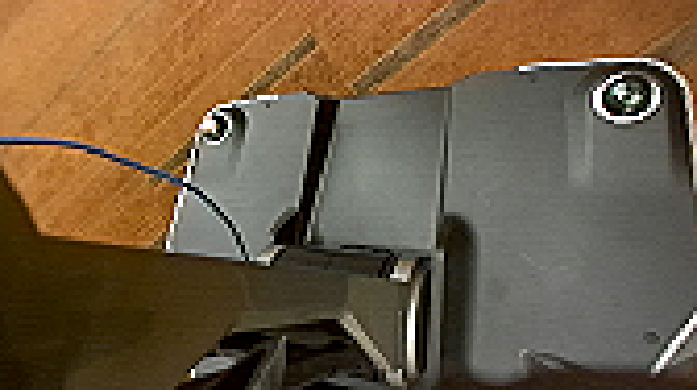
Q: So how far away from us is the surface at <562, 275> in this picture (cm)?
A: ~37.4 centimetres
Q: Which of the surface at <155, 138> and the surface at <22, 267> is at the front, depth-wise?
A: the surface at <22, 267>
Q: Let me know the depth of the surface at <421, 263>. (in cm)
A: ~35.4 centimetres
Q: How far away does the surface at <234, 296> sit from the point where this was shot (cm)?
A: ~17.0 centimetres
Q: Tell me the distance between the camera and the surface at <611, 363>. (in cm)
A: ~34.2 centimetres
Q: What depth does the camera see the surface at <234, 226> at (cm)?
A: ~53.1 centimetres
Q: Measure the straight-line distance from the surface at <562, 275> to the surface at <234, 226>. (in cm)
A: ~40.8 centimetres
